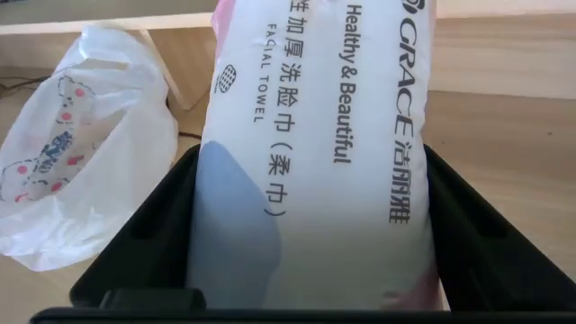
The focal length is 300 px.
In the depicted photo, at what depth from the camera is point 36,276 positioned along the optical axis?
0.367 meters

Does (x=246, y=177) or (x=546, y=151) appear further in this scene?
(x=546, y=151)

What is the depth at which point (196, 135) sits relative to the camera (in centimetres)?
49.4

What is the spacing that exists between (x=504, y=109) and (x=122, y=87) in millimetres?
594

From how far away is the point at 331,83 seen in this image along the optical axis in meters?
0.087

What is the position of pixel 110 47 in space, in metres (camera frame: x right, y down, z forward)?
(-0.259, -0.166, 0.433)

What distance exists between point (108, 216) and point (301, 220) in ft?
1.115

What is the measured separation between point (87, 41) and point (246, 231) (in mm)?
490

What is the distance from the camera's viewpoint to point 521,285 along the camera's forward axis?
0.210ft

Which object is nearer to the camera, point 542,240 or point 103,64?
point 542,240

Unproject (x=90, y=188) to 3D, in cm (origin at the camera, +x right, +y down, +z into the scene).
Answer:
(-22.0, 3.2, 33.1)

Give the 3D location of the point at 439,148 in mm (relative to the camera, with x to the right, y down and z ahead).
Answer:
(202, -15, 392)

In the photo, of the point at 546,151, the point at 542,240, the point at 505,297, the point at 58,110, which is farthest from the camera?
the point at 58,110

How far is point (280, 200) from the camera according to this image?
0.269 ft

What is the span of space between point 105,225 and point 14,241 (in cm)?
9.0

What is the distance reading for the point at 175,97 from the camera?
53.6cm

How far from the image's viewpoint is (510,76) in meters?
0.392

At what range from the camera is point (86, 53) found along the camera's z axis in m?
0.434

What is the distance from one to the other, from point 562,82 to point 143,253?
0.504 m

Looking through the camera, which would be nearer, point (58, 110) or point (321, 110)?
point (321, 110)

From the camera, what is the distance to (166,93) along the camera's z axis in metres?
0.449

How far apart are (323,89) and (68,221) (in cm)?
35.3

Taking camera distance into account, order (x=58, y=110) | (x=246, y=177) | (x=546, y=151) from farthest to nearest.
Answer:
1. (x=58, y=110)
2. (x=546, y=151)
3. (x=246, y=177)
